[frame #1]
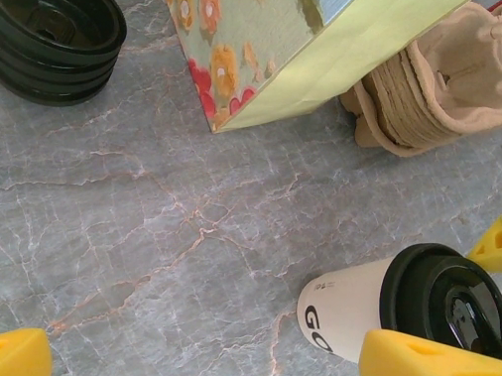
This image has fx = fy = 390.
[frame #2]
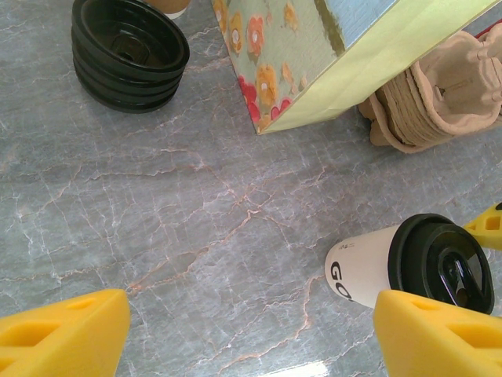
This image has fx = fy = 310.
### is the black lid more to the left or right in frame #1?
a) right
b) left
a) right

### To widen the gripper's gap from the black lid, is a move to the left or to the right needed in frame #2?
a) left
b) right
a) left

